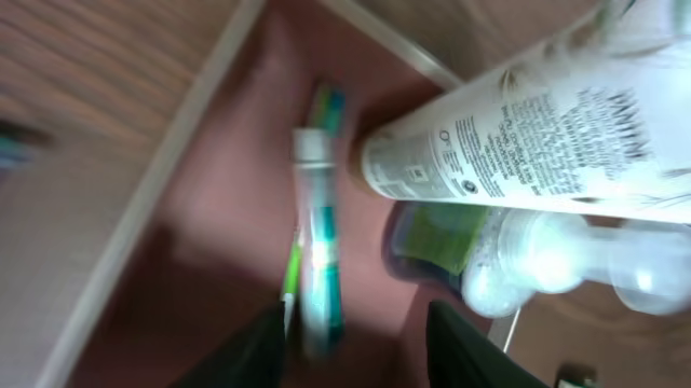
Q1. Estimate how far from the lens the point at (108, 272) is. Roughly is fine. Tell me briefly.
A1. Maybe 8 in.

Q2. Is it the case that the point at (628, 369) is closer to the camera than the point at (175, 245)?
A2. No

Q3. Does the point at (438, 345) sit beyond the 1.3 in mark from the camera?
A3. Yes

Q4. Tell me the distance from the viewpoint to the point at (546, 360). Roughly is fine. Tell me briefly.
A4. Looks like 13 in.

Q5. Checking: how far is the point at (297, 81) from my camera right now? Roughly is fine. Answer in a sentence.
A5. The camera is 9 in from the point at (297, 81).

